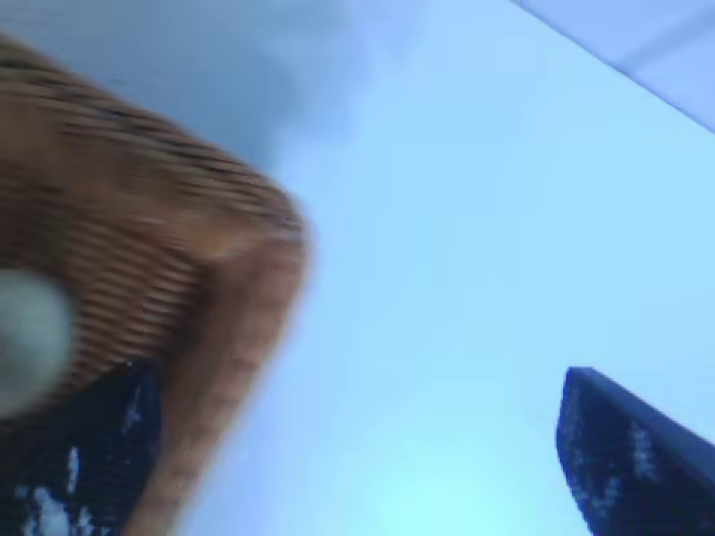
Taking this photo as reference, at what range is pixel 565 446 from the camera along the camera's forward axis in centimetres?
11.9

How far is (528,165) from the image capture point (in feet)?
0.98

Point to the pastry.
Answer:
(25,334)

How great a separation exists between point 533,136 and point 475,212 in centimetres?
5.0

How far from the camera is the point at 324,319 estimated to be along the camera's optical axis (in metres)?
0.28

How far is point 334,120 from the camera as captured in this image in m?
0.28

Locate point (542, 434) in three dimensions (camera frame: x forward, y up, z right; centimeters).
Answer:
(30.0, -9.3, 9.4)

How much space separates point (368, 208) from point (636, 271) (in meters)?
0.15

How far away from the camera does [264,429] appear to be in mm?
280

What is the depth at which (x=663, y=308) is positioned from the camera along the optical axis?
0.31 metres

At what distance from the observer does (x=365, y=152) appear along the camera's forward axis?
28.7 cm

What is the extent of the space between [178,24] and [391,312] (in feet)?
0.57

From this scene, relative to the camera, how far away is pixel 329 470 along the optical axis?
0.28m

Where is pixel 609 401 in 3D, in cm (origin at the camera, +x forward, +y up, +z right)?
(10.2, -2.6, 4.4)

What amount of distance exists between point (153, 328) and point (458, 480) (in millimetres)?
168
